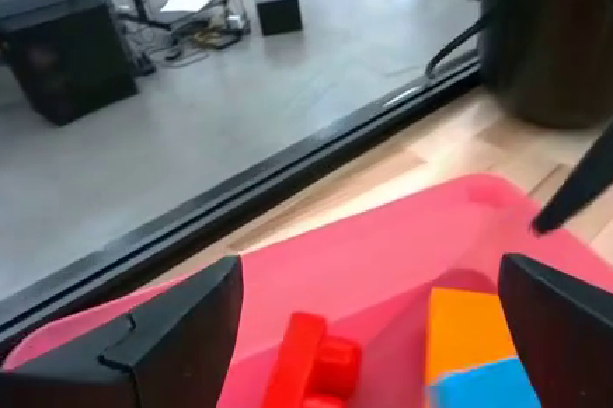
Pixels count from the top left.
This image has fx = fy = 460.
the blue brick located at 484,396 L/R of the fingertips: right
offset to the orange brick located at 466,334, gripper frame: right: 5.3 cm, down: 8.0 cm, forward: 8.2 cm
the red brick located at 306,372 lateral displacement from the gripper axis: left: 2.2 cm
wrist-cam vertical offset from the tool axis to the blue brick located at 484,396: down: 6.5 cm
the red brick located at 306,372 up/down offset (gripper frame): down: 9.4 cm
